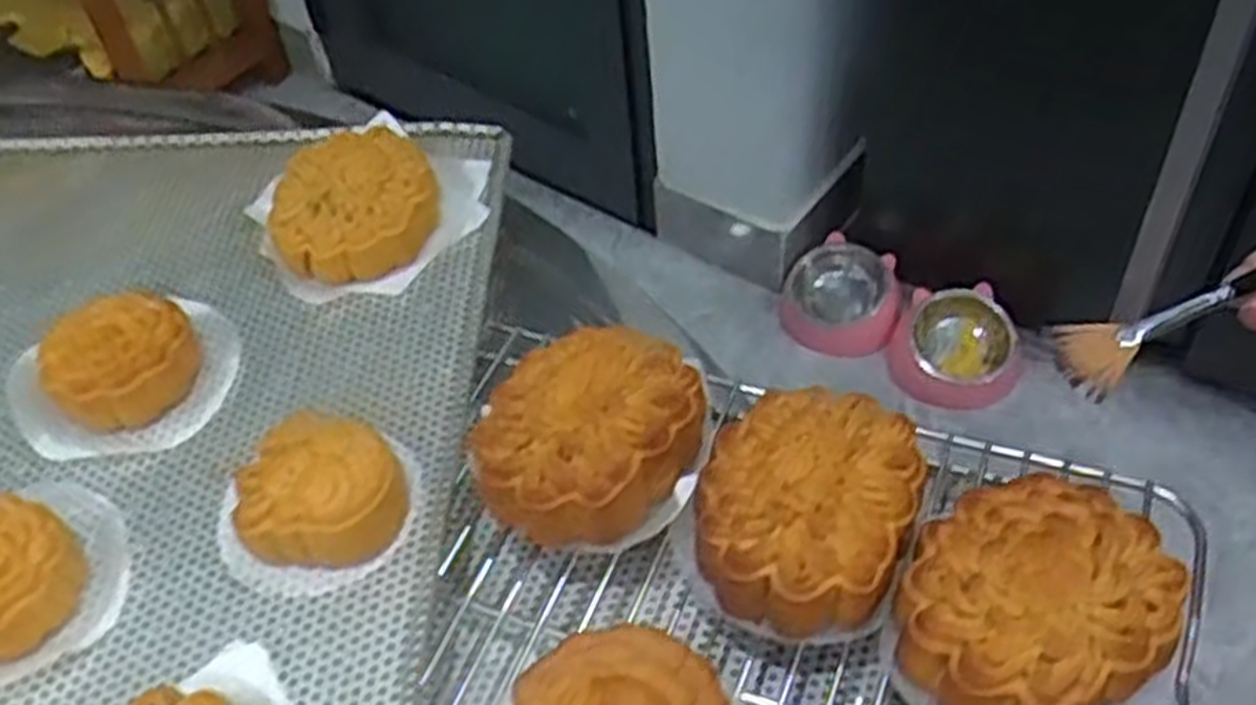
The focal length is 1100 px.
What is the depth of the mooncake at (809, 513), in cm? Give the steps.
Endpoints: (803, 388), (803, 641)
Physical span ~ 8.8 cm
Apparent span = 641 - 388 = 253 px
Depth = focal length * physical span / apparent span = 1100 * 8.8 / 253 = 38.3 cm
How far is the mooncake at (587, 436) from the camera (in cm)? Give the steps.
Endpoints: (468, 436), (704, 436)
Physical span ~ 8.8 cm
Apparent span = 704 - 468 = 236 px
Depth = focal length * physical span / apparent span = 1100 * 8.8 / 236 = 41.0 cm
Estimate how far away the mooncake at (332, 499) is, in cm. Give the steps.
Endpoints: (235, 491), (409, 491)
Physical span ~ 6.5 cm
Apparent span = 409 - 235 = 174 px
Depth = focal length * physical span / apparent span = 1100 * 6.5 / 174 = 41.1 cm
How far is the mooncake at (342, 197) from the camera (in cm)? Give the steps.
Endpoints: (267, 215), (440, 214)
Physical span ~ 8.1 cm
Apparent span = sqrt((440 - 267)**2 + (215 - 214)**2) = 173 px
Depth = focal length * physical span / apparent span = 1100 * 8.1 / 173 = 51.5 cm
